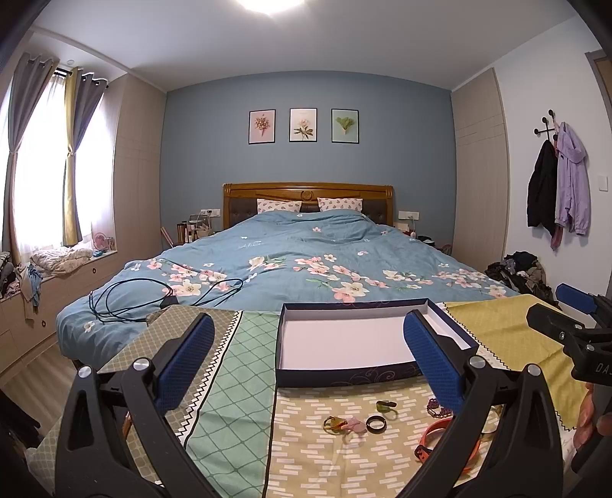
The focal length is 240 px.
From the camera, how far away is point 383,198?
234.8cm

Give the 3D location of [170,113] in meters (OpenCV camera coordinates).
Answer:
(-1.755, -1.695, 2.269)

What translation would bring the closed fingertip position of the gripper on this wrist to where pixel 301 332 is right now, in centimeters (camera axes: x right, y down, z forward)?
(-1.1, 11.2, 25.7)

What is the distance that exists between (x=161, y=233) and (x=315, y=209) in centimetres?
194.8

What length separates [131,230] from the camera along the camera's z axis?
1995mm

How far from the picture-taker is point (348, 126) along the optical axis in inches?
90.09

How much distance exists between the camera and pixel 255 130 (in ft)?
7.615

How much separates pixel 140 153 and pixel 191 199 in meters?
0.867

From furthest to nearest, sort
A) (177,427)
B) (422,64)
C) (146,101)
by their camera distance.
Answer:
1. (146,101)
2. (422,64)
3. (177,427)

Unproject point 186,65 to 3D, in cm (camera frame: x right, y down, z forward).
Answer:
(-130.3, -193.0, 169.5)

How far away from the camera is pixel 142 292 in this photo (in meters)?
0.661

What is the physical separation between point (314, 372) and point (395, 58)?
267.7 cm

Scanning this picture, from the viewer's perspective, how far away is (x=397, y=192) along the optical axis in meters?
2.419

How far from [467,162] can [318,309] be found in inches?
103.31

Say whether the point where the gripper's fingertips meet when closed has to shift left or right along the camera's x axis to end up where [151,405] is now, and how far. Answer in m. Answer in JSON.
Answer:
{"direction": "left", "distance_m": 0.043}

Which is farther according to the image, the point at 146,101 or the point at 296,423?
the point at 146,101

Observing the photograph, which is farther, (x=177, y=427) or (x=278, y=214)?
(x=278, y=214)

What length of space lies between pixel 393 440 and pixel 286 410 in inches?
4.86

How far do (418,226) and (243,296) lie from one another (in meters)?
2.365

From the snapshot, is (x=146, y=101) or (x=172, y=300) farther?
(x=146, y=101)

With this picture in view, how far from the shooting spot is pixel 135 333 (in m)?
0.478

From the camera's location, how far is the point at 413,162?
233.9cm

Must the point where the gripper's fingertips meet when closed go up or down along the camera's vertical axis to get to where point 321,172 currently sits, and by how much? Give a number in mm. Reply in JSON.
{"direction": "up", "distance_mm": 821}

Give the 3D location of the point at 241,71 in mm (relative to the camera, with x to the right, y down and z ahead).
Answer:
(-776, -2011, 2082)

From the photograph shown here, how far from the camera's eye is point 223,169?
2417 mm

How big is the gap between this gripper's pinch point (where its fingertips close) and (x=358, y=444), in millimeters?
173

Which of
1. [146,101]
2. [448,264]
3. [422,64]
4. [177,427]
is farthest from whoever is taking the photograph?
[146,101]
